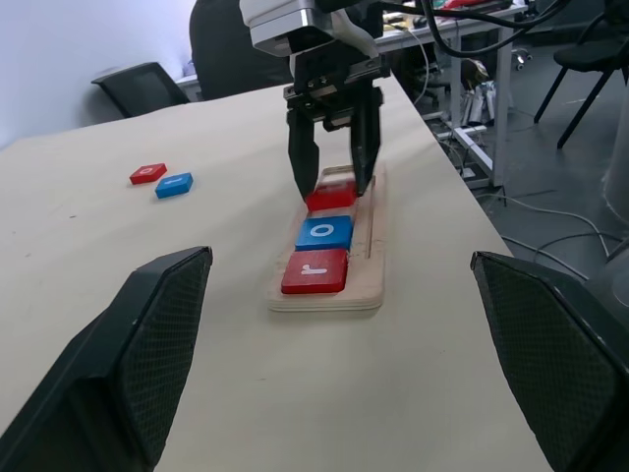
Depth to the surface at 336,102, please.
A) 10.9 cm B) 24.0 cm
B) 24.0 cm
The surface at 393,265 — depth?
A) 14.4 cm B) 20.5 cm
B) 20.5 cm
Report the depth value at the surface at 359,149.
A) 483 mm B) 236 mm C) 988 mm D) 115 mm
B) 236 mm
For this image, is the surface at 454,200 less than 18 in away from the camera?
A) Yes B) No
A) Yes
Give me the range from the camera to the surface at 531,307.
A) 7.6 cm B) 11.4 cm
A) 7.6 cm
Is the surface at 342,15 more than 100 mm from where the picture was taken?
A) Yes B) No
A) Yes
